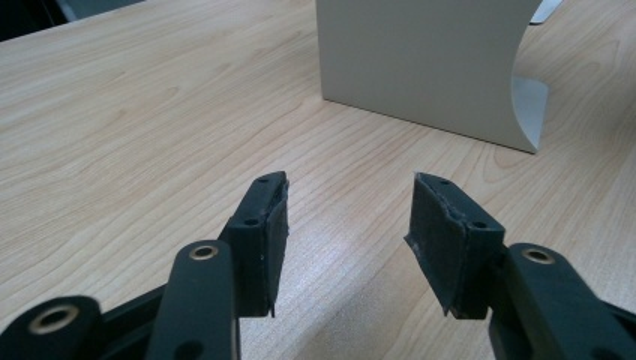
- more remote of the surface at (492,324) and the surface at (479,203): the surface at (479,203)
- the surface at (219,230) distance from viewpoint: 0.157 m
- viewer distance to the surface at (465,135): 0.195 m
- depth order the surface at (557,216) vs the surface at (252,125) - farther: the surface at (252,125)
- the surface at (80,42) range from camera: 0.329 m
